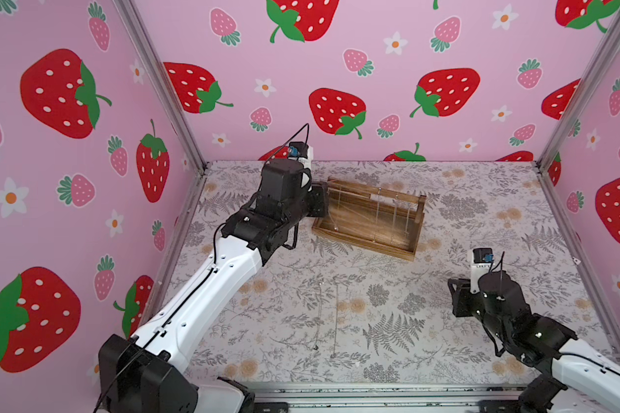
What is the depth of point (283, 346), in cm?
85.9
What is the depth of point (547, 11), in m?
0.900
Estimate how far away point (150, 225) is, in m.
0.998
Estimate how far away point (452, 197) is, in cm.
115.5
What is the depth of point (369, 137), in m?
1.204
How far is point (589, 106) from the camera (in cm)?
105.1
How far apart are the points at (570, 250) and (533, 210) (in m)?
0.152
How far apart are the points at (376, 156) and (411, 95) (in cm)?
25.6
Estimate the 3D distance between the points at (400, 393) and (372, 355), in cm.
10.1
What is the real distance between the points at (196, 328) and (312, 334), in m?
0.472
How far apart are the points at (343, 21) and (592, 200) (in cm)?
84.4
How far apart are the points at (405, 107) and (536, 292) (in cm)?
63.7
